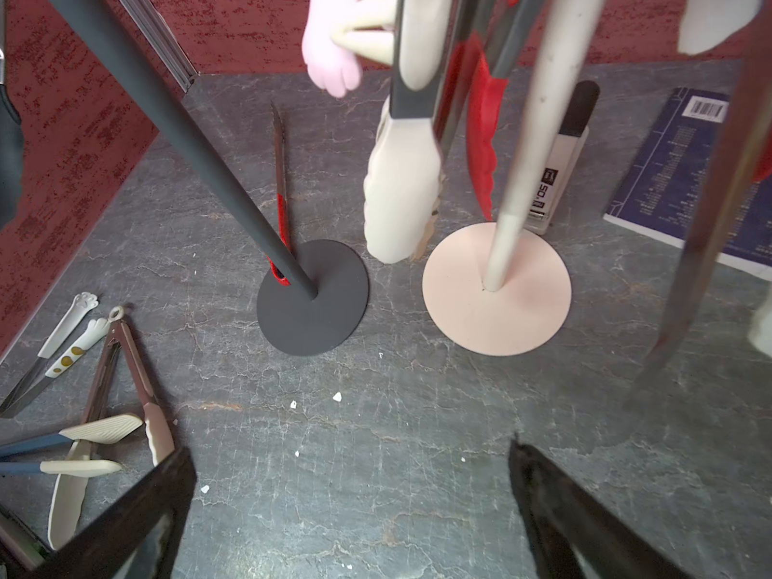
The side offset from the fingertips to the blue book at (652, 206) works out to 29.6 cm right.
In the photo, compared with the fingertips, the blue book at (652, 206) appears higher.
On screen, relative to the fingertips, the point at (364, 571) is lower.
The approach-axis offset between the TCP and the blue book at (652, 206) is 25.8 cm.
